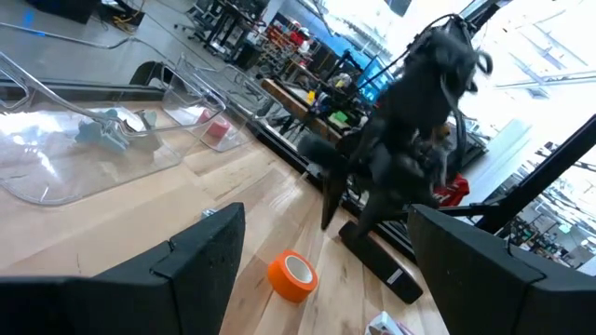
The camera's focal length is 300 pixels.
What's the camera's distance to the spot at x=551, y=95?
4287mm
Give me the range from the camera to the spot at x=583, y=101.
4038mm
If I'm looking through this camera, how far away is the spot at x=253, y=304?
323mm
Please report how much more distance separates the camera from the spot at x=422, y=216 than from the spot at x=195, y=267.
29mm
